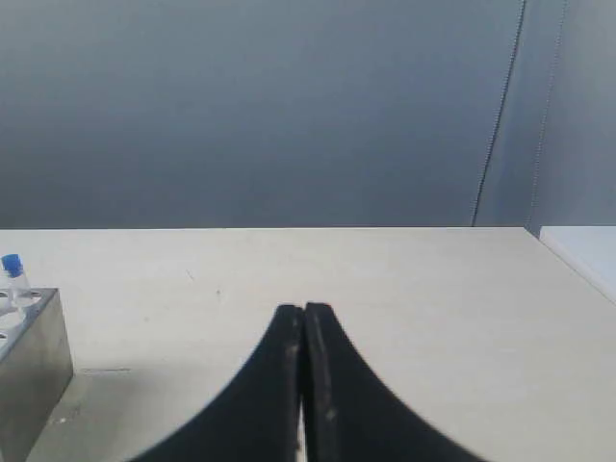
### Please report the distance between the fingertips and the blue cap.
32.2 centimeters

